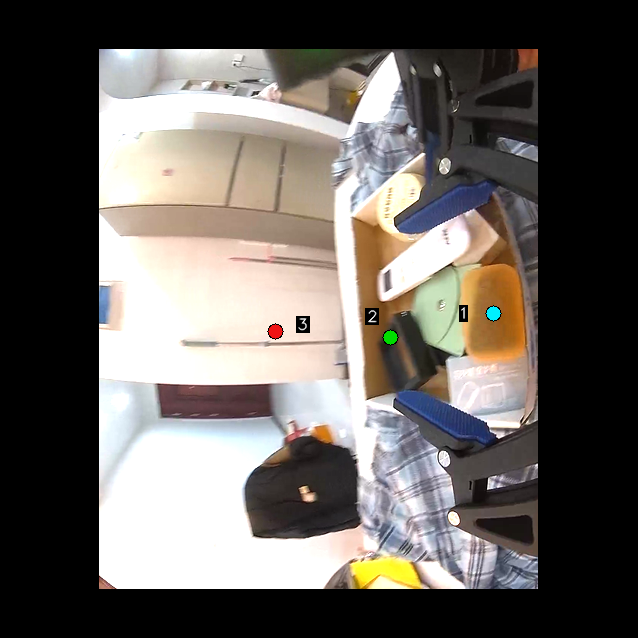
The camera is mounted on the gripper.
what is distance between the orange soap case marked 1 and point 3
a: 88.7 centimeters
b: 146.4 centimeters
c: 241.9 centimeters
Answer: b: 146.4 centimeters
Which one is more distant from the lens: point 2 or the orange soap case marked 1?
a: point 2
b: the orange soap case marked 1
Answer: a: point 2
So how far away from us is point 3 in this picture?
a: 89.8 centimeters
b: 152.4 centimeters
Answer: b: 152.4 centimeters
